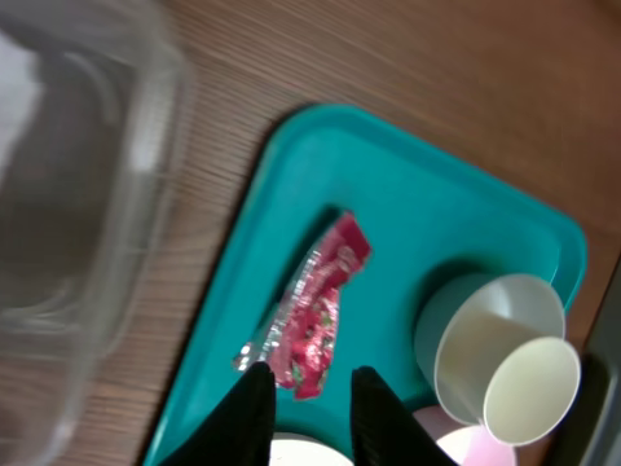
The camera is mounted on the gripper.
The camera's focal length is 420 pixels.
A string stretched from the teal tray located at (286, 181) to the red wrapper located at (320, 304) would measure 8.4 centimeters.
Checking the spot at pixel (412, 324) against the spot at pixel (344, 45), the one with less depth is the spot at pixel (344, 45).
The red wrapper located at (320, 304) is at a depth of 27.9 centimeters.
distance from the spot at pixel (489, 121) to the spot at pixel (230, 385) is roughly 27.3 centimeters
